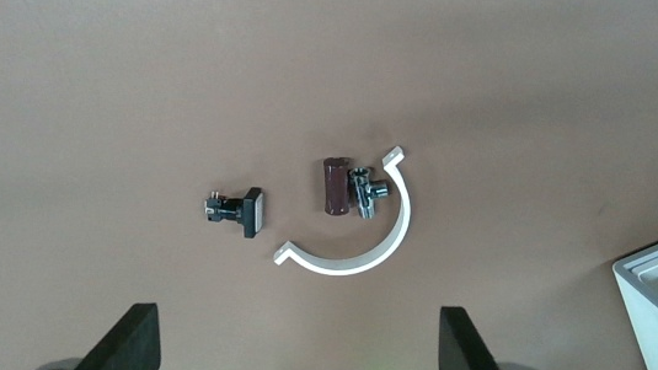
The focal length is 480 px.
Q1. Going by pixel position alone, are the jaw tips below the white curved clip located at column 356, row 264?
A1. Yes.

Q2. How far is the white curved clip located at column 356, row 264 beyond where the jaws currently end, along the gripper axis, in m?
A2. About 0.402 metres.

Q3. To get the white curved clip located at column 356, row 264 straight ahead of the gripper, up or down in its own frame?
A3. Down.

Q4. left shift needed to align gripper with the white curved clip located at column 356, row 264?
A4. No.

